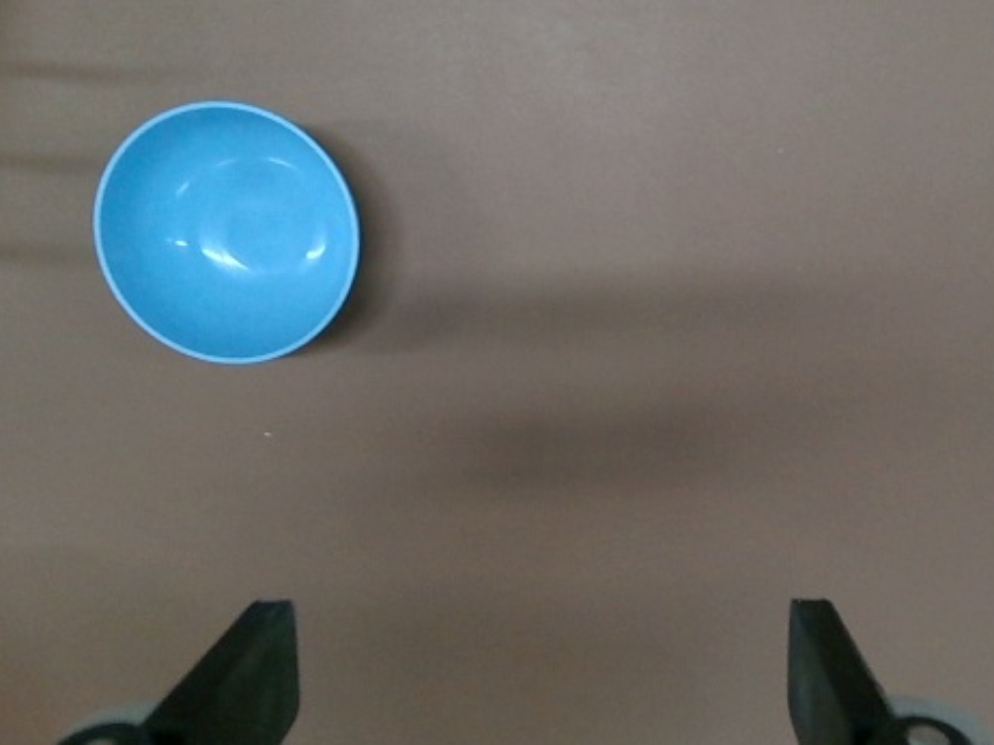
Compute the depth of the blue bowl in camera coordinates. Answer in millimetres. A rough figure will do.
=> 464 millimeters
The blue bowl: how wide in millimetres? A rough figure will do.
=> 133 millimeters
